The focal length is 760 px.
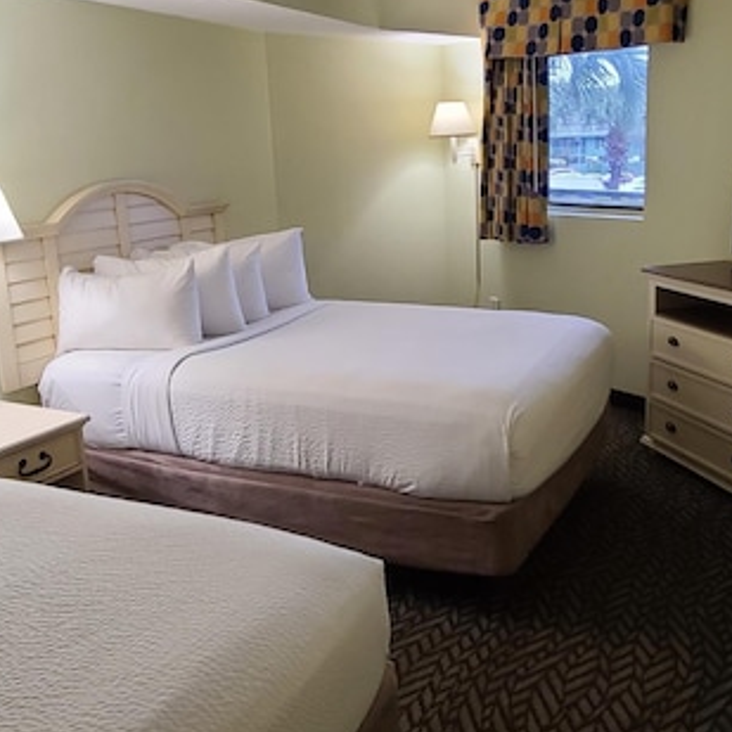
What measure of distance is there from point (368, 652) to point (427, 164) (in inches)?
156

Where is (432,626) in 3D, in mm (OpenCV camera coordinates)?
(226, 808, 2498)

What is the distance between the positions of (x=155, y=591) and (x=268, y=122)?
3324mm

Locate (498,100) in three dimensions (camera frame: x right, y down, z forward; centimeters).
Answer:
(80, -159, 435)

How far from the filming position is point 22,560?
166 centimetres

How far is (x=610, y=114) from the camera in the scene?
13.4ft

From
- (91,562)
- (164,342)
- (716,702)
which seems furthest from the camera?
(164,342)

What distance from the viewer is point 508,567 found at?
7.97ft

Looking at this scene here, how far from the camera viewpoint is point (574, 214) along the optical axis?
428 cm

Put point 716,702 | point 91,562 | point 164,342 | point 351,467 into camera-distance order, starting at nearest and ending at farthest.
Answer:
point 91,562, point 716,702, point 351,467, point 164,342

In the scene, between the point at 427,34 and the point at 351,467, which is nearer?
the point at 351,467

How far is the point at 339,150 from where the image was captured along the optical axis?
183 inches

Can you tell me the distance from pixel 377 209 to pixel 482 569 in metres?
2.98

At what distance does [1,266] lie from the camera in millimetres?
3166

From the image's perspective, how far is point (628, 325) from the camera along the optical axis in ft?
13.6

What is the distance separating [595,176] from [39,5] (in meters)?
2.90

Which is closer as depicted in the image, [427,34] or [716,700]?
[716,700]

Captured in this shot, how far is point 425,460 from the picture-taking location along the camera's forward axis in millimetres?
2474

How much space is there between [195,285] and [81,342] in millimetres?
489

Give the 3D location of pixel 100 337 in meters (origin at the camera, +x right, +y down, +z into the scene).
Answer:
(-1.03, -0.13, 3.20)

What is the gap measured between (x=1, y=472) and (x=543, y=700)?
1.80 meters

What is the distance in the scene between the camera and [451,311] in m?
3.53

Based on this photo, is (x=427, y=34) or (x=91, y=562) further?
(x=427, y=34)
